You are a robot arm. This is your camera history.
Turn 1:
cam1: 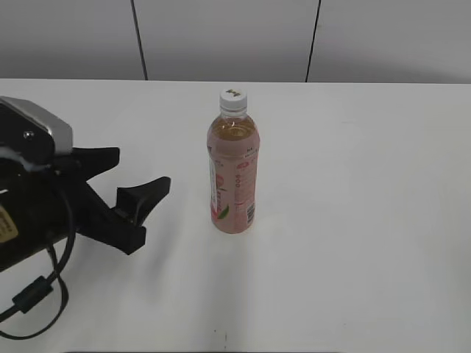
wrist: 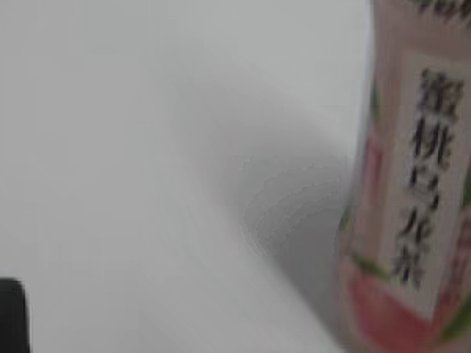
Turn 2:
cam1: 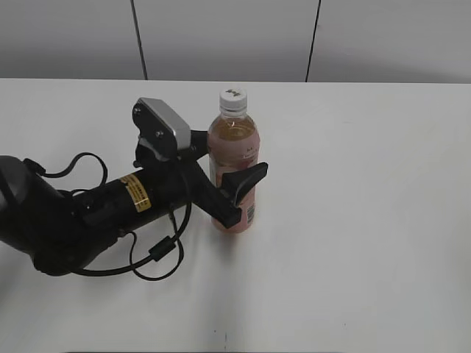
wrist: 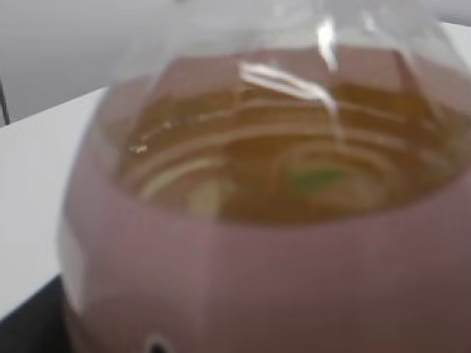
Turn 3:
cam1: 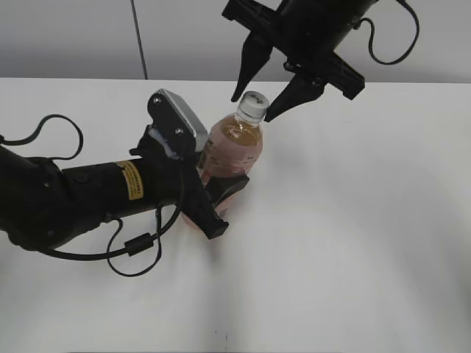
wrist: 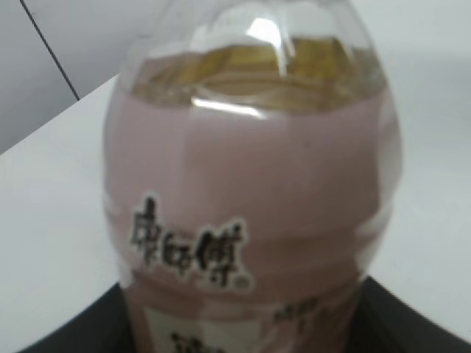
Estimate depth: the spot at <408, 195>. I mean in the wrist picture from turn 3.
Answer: Measured from the camera, the spot at <408, 195> is 9.8 in away.
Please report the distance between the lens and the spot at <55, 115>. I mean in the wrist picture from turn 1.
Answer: The distance between the lens and the spot at <55, 115> is 14.3 in.
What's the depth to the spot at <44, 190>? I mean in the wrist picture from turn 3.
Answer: The camera sees the spot at <44, 190> at a depth of 13.2 in.
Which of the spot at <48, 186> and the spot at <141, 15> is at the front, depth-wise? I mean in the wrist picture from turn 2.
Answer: Comparing the spot at <48, 186> and the spot at <141, 15>, the smaller distance from the camera belongs to the spot at <48, 186>.
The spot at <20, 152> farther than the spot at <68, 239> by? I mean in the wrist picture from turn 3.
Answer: Behind the spot at <68, 239>, at a greater camera distance, sits the spot at <20, 152>, by 4.5 in.
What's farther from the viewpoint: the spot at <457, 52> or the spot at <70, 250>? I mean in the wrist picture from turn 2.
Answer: Of the spot at <457, 52> and the spot at <70, 250>, the camera is farther from the spot at <457, 52>.
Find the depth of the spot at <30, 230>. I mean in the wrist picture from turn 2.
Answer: From where the picture was taken, the spot at <30, 230> is about 13.8 in away.
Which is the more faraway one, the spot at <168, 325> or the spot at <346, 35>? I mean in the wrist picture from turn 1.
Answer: Between the spot at <168, 325> and the spot at <346, 35>, the object deeper in the scene is the spot at <346, 35>.
